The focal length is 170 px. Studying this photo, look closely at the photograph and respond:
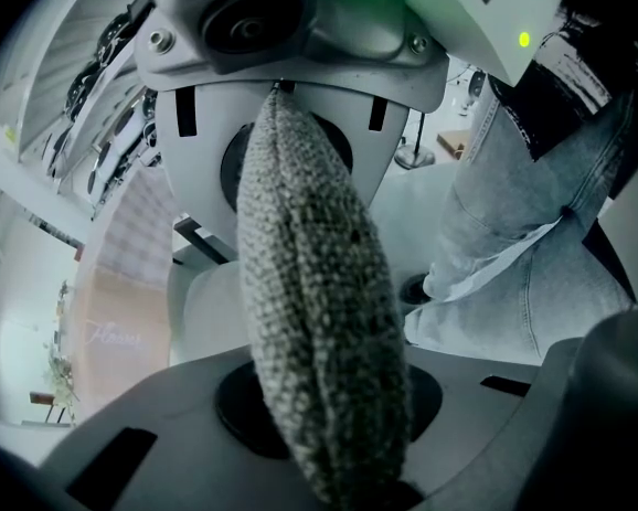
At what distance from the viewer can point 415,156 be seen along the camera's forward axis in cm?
136.9

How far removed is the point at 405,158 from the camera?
1.389 m

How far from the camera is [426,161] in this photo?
133.1 cm

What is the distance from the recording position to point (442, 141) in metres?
1.386
